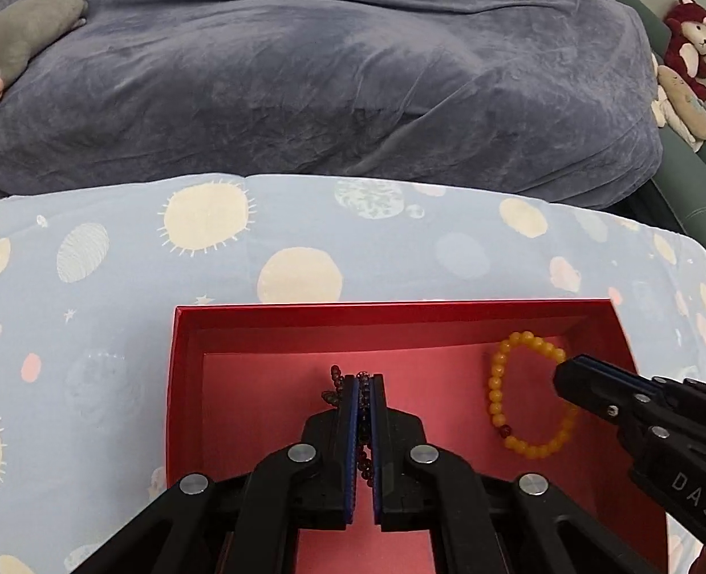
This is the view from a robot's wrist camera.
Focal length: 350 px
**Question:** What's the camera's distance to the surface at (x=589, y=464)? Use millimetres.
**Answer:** 168 millimetres

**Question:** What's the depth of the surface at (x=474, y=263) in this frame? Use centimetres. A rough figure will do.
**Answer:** 24 centimetres

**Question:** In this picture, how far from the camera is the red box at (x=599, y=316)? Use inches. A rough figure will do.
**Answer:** 7 inches

